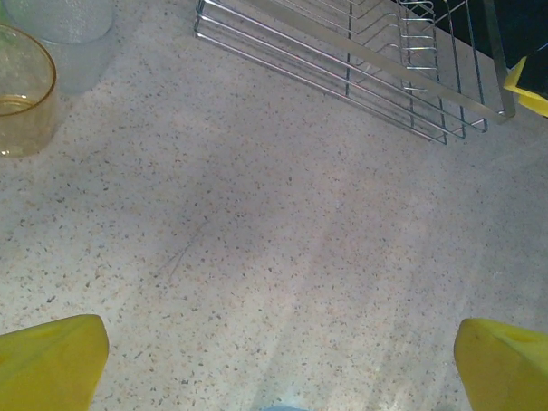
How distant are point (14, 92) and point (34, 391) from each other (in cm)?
29.1

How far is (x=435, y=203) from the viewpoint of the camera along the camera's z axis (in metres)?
0.481

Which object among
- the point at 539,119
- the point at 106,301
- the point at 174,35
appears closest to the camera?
the point at 106,301

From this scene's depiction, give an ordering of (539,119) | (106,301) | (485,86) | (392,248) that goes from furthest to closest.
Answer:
1. (539,119)
2. (485,86)
3. (392,248)
4. (106,301)

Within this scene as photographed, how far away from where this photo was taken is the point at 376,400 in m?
0.347

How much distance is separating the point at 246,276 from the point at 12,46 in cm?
25.4

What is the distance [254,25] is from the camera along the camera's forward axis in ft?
1.473

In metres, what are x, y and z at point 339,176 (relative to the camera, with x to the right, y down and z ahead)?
(0.078, -0.035, 0.424)

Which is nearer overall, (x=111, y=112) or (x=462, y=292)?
(x=111, y=112)

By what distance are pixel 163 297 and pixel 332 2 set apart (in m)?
0.492

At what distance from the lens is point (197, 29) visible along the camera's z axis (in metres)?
0.405

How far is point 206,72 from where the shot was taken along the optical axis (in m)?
0.392

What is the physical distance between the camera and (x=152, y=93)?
1.167ft

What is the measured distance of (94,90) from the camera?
33.1 cm

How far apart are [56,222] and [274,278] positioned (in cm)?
19.6

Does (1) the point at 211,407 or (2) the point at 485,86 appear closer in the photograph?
(1) the point at 211,407

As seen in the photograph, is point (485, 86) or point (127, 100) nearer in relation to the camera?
point (127, 100)

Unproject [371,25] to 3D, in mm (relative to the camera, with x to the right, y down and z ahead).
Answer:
(156, -286, 557)

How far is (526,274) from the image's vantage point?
0.515 meters

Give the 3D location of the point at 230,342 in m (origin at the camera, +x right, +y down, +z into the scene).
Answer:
(-0.038, 0.120, 0.307)

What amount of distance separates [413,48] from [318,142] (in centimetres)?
29.1

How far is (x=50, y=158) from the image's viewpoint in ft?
0.968

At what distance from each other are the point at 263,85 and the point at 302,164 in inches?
4.24
